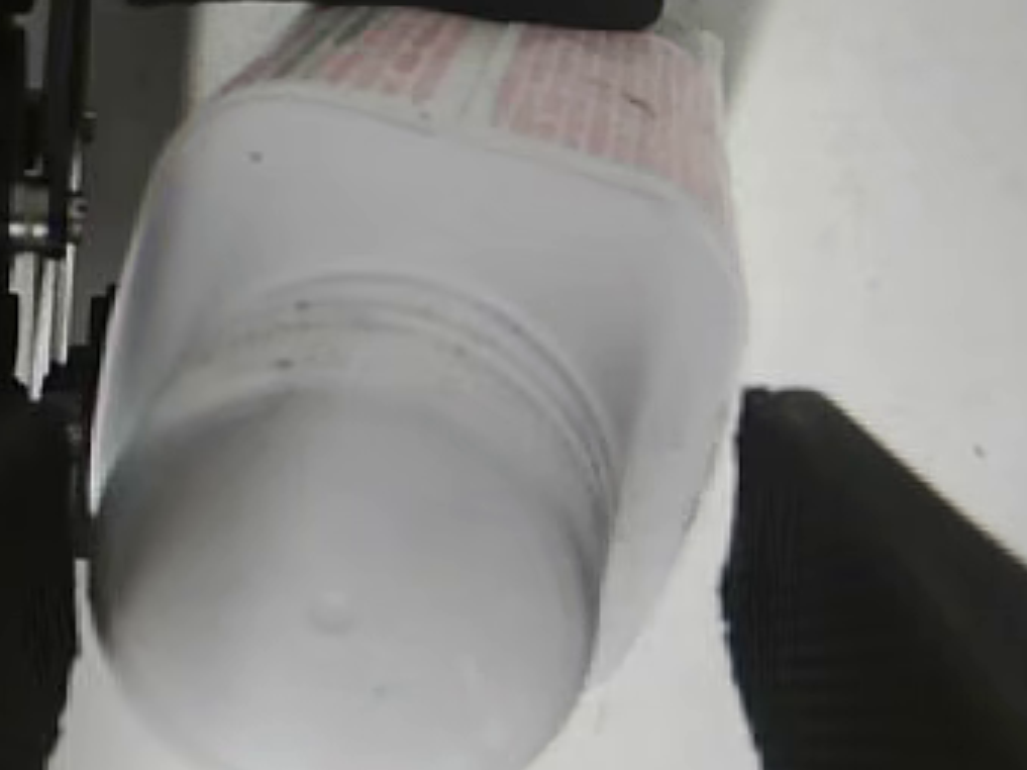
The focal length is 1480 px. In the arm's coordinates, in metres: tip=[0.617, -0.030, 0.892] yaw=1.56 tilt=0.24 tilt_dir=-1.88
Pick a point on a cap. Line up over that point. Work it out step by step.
Cap: pixel (343, 632)
Spot straight below the gripper: (405, 505)
Gap right in the picture: about -0.002 m
Gap up in the picture: about -0.002 m
Picture right, in the arm's axes = (cos(yaw), sin(yaw)) = (cos(1.56), sin(1.56)) = (0.011, 1.000)
Picture up, in the arm's axes = (-sin(yaw), cos(yaw)) = (-1.000, 0.011)
Move = gap right * picture right + gap up * picture up = -0.002 * (0.011, 1.000) + (-0.002) * (-1.000, 0.011) = (0.002, -0.002) m
New position = tip + move = (0.617, -0.030) + (0.002, -0.002) = (0.619, -0.032) m
Length of the move = sqrt(0.002^2 + (-0.002)^2) = 0.003 m
Lined up before moving (within 0.02 m)? 0.003 < 0.02, so yes
